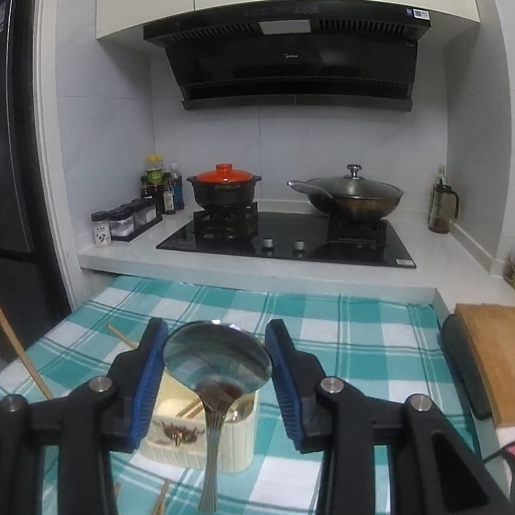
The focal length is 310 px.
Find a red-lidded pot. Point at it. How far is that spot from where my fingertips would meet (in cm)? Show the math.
Where the fingertips would meet: at (217, 328), depth ≈ 12.9 cm
Red-lidded pot: at (224, 188), depth ≈ 92.2 cm
Ahead = object depth − fingertip depth = 92.2 − 12.9 = 79.3 cm
Right of the fingertips ≈ 2.9 cm
Down from the fingertips ≈ -20.5 cm
Total distance = √(ahead² + right² + down²) = √(79.3² + 2.9² + (-20.5)²) = 82.0 cm
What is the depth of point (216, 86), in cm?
103.0
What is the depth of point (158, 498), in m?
0.275
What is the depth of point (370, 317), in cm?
59.4
